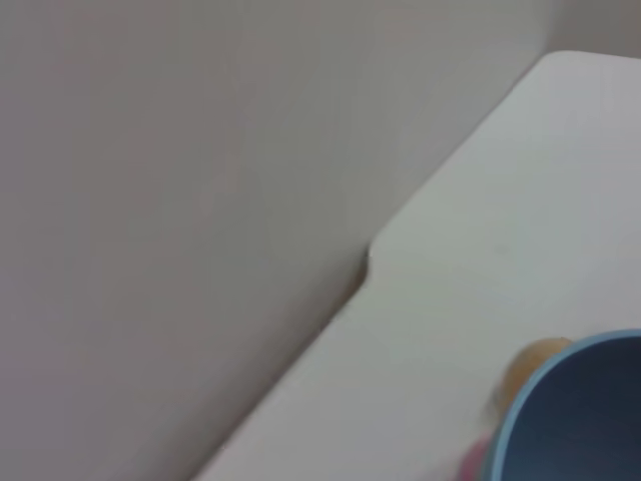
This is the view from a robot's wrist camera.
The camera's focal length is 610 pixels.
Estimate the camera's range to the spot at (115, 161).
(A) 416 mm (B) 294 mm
(B) 294 mm
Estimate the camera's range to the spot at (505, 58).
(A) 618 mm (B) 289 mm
(A) 618 mm
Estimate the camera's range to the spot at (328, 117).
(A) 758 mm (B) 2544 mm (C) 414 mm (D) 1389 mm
(C) 414 mm
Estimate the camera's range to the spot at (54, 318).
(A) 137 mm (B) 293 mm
(B) 293 mm
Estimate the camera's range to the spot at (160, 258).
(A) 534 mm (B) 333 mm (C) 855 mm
(B) 333 mm
